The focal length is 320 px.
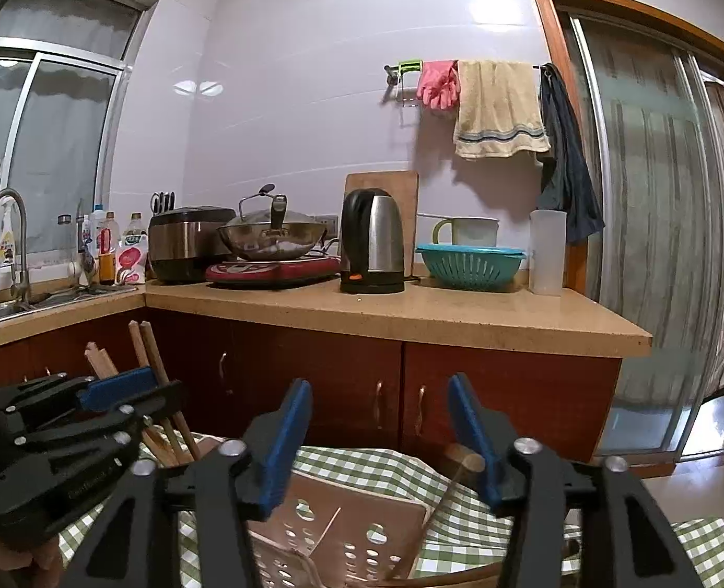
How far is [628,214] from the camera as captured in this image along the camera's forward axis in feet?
3.13

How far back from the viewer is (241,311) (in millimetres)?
608

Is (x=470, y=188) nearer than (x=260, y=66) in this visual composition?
Yes

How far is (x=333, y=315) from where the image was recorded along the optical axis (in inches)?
20.91

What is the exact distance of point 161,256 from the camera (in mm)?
854

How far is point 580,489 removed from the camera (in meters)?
0.06

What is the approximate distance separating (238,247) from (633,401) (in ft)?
5.58

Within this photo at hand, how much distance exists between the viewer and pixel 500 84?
777 millimetres

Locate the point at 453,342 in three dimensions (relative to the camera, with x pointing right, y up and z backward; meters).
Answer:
(0.136, -0.073, -0.462)

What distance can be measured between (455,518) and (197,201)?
1.60 metres

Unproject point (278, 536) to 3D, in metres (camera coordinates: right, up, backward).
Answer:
(-0.079, -0.217, -0.221)

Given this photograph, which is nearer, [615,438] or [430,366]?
[430,366]

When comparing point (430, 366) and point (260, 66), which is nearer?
point (430, 366)

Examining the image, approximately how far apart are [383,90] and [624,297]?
1.27 m

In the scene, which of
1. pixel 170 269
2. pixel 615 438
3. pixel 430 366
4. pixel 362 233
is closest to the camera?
pixel 430 366

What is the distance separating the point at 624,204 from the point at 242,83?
179.7 centimetres

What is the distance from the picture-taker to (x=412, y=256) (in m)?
0.96

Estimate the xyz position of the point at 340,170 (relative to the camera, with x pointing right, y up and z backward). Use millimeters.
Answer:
(-80, 450, -1108)

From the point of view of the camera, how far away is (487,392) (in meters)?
0.47

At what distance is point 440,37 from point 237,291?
1.14 meters

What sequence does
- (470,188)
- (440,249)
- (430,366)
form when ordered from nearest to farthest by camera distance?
(430,366) < (440,249) < (470,188)

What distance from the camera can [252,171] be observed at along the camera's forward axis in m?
1.25

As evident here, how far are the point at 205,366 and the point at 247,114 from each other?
113.1 centimetres
